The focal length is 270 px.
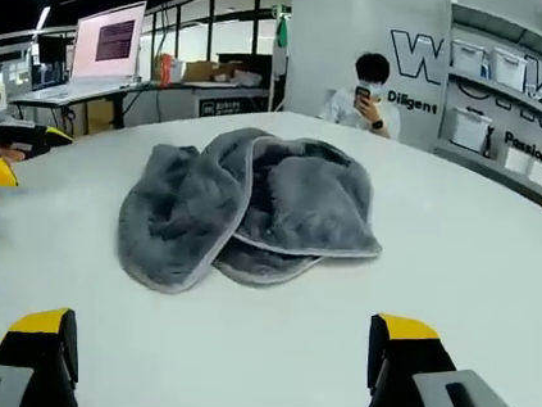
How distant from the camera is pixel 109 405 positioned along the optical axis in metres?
0.11

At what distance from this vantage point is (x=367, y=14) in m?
2.09

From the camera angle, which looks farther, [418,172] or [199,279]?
[418,172]

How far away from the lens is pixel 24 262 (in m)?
0.19

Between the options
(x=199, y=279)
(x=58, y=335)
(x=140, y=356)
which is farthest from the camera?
(x=199, y=279)

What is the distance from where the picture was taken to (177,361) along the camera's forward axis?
0.16m

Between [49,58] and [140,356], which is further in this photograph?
[49,58]

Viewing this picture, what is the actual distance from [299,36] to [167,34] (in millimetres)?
3515

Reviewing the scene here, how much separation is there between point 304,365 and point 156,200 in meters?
0.23

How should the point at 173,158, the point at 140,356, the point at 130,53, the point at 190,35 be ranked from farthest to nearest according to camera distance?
the point at 190,35
the point at 130,53
the point at 173,158
the point at 140,356

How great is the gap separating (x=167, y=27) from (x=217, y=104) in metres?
3.72

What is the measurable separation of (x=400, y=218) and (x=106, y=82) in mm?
767

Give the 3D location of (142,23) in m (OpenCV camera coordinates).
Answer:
(-0.321, -0.479, 0.541)

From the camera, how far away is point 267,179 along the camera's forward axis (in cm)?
36.3

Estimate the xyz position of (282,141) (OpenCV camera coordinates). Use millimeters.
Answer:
(19, -95, 414)

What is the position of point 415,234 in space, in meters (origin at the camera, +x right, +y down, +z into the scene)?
(0.220, 0.048, 0.366)

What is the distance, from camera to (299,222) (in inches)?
11.22

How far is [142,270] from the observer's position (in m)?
0.22

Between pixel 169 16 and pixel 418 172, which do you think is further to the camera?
pixel 169 16

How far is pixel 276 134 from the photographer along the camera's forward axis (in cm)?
79.2

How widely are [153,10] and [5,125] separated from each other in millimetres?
6170

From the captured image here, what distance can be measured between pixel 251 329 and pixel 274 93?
2.69 metres

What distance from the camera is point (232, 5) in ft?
11.31
